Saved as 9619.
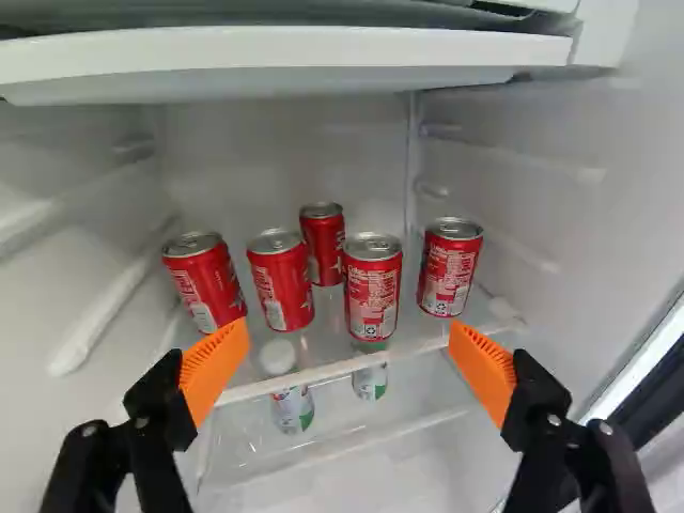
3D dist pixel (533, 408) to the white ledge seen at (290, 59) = 19.5 centimetres
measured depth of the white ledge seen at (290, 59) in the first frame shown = 12.2 centimetres
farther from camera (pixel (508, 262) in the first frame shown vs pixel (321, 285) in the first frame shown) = Pixel (321, 285) in the first frame shown
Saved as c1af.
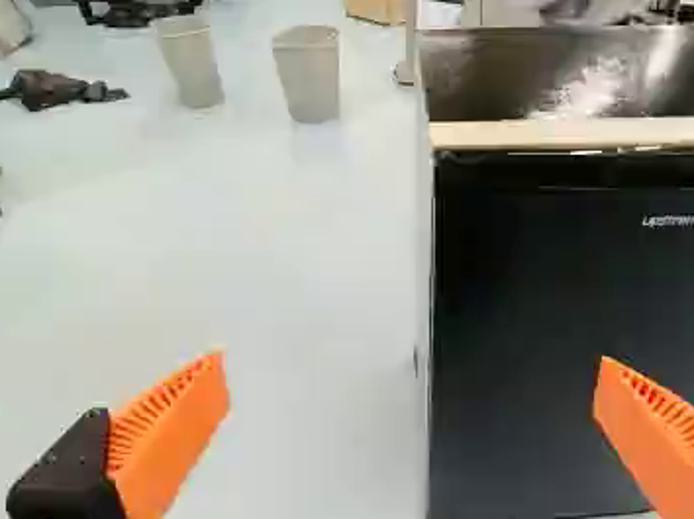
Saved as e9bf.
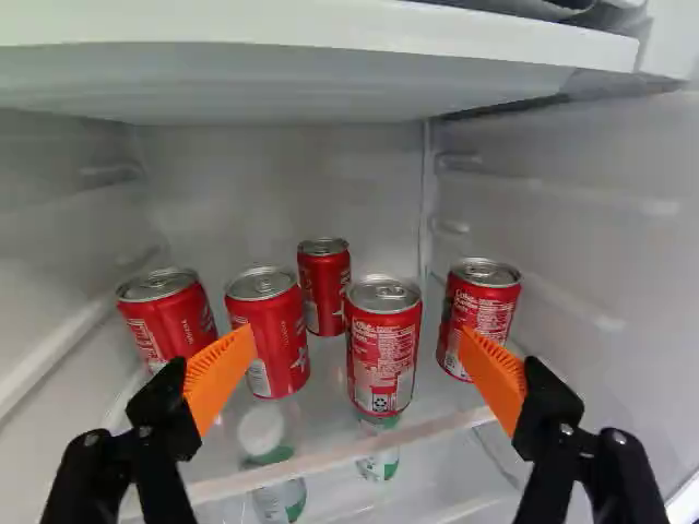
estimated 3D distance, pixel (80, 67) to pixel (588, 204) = 29.9 centimetres
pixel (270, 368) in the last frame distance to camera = 20.7 centimetres
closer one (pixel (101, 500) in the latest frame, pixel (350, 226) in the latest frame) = Pixel (101, 500) in the latest frame
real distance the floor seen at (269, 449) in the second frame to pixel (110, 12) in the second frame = 414.3 centimetres
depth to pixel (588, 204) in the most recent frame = 19.7 centimetres
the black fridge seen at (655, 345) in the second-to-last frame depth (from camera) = 51.3 centimetres
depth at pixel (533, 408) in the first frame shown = 10.8 centimetres
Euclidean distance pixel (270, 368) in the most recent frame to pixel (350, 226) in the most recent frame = 24.3 centimetres
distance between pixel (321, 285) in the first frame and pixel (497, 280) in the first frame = 22.4 centimetres
